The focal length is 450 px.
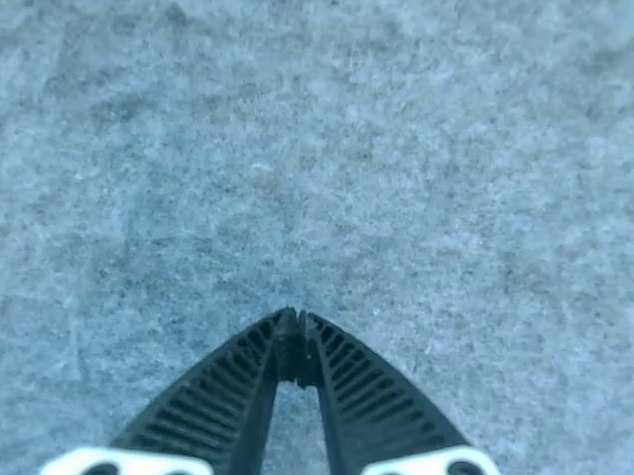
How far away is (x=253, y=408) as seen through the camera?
95 millimetres

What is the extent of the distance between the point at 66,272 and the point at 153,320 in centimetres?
3.4

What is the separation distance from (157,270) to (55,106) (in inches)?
2.66

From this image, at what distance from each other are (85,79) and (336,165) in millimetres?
93

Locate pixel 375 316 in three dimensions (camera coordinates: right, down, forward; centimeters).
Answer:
(2.1, 2.8, 15.9)

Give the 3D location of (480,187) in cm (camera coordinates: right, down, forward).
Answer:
(5.7, -1.8, 15.6)

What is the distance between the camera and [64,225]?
0.16 meters

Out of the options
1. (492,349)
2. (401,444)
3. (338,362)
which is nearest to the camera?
(401,444)

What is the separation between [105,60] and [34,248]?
70 mm

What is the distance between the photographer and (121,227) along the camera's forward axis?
0.16 metres

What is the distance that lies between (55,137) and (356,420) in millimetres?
142

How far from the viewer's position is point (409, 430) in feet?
0.28

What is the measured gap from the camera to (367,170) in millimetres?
160

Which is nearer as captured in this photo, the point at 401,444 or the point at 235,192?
the point at 401,444

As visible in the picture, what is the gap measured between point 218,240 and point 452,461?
0.363 feet

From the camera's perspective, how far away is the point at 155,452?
0.08 m

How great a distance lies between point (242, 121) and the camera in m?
0.16

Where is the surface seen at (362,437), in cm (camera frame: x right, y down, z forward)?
(0.8, 3.7, 8.4)

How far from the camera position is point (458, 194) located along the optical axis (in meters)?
0.16

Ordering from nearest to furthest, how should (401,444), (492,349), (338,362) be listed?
(401,444) → (338,362) → (492,349)

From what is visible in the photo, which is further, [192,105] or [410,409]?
[192,105]

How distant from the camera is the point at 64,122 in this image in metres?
0.16

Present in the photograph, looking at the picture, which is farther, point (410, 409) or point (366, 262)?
point (366, 262)
